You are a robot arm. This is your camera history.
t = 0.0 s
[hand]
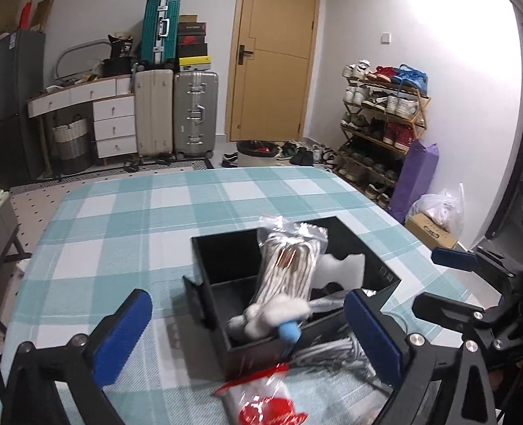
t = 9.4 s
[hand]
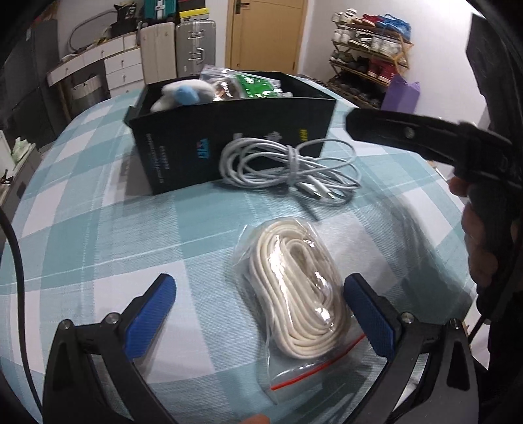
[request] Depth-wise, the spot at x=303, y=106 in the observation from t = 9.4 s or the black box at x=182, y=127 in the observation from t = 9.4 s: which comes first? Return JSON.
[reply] {"estimate": "black box at x=182, y=127 in the observation from t = 9.4 s"}
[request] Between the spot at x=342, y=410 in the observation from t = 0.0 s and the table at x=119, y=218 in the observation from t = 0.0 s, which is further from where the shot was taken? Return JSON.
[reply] {"estimate": "table at x=119, y=218 in the observation from t = 0.0 s"}
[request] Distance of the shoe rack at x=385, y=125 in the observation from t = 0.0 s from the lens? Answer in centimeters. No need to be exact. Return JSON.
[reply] {"estimate_cm": 135}
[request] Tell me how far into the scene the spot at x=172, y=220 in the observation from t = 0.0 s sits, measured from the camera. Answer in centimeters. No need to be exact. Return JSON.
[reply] {"estimate_cm": 35}
